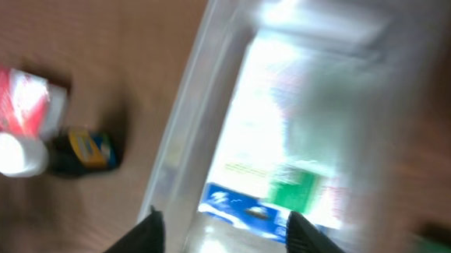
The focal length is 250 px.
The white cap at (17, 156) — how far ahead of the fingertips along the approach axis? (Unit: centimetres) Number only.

8.1

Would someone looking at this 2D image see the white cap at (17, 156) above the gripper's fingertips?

yes

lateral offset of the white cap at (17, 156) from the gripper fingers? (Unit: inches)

5.7 left

